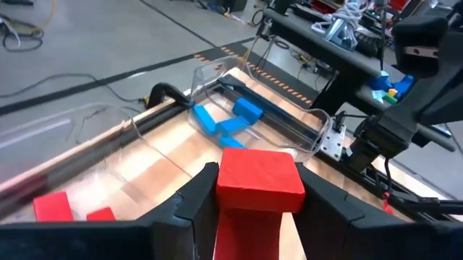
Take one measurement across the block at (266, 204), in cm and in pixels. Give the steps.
Actual size ~ 3.0 cm
Endpoints: (217, 203), (302, 206)
Size in the image = sqrt((302 - 217)**2 + (206 - 203)**2) = 85 px
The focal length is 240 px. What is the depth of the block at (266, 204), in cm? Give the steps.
Depth = focal length * actual size / size in the image = 240 * 3.0 / 85 = 8.5 cm
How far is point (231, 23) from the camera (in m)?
4.112
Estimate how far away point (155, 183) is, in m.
0.339
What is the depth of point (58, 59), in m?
1.764
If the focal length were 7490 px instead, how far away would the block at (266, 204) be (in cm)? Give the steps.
Depth = focal length * actual size / size in the image = 7490 * 3.0 / 85 = 264.4 cm
